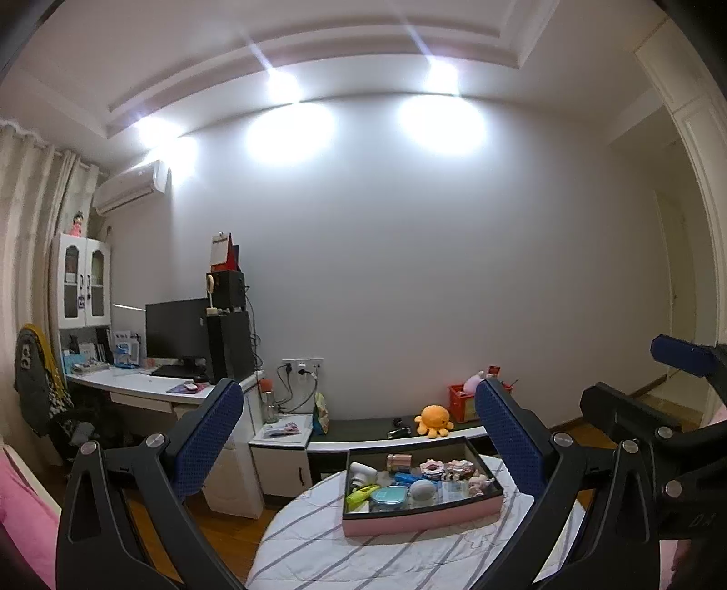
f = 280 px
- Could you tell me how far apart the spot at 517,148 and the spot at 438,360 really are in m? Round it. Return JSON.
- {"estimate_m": 1.6}
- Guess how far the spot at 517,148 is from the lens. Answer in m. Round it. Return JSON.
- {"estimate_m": 1.6}
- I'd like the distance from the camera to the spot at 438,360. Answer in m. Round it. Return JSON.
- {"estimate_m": 1.5}
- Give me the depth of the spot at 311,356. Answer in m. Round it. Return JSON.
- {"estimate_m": 1.6}
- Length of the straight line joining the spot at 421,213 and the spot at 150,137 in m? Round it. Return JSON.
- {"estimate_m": 2.2}
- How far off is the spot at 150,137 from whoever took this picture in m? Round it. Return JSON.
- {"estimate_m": 1.5}
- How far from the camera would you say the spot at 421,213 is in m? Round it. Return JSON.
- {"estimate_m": 1.6}
